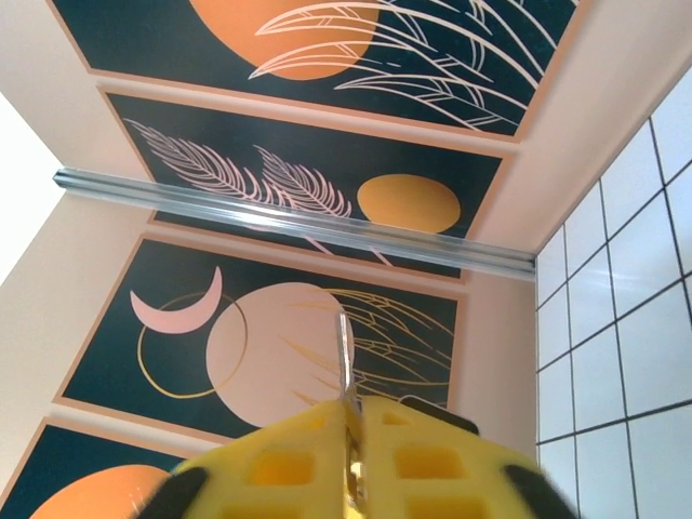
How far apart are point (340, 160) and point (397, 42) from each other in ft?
0.731

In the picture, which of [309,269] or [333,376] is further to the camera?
[309,269]

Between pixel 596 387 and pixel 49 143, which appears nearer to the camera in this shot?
pixel 596 387

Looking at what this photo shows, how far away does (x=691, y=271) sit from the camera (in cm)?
35.0

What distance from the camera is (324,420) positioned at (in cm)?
8.0

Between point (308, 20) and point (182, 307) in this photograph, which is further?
point (182, 307)

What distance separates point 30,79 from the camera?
67.2cm

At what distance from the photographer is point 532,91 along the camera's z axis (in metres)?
0.503

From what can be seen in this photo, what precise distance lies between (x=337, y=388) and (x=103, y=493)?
0.374 metres

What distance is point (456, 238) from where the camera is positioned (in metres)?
0.791

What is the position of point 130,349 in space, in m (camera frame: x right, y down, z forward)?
(-0.365, 0.145, 0.719)

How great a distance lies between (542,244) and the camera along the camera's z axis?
2.339ft

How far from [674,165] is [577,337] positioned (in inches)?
8.71

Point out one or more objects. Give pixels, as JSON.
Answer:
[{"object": "thin key", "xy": [344, 358]}]

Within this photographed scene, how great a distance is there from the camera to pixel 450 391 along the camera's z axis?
0.691 m

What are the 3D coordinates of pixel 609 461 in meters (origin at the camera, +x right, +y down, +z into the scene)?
(0.256, 0.191, 0.411)

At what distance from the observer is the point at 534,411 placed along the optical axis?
66.7cm

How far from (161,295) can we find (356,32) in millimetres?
548
